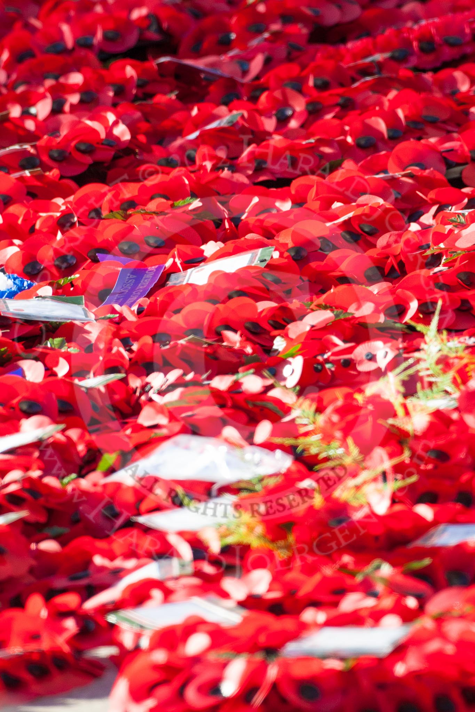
Q: Is distance camera to pixel 333,270 smaller than 94 centimetres? Write 1 for yes and 0 for no.
A: 0
Q: Is distance camera to the white card near 204,461 smaller than 200 centimetres? Write 1 for yes and 0 for no.
A: 1
Q: Is distance camera to pixel 331,583 smaller than 200 centimetres? Write 1 for yes and 0 for no.
A: 1
Q: Is distance camera to pixel 377,399 smaller than 200 centimetres? Write 1 for yes and 0 for no.
A: 1
Q: Is distance camera to pixel 467,418 smaller than 200 centimetres? Write 1 for yes and 0 for no.
A: 1
Q: How far is pixel 333,270 to the white card near 204,461 in cm?
A: 40.3
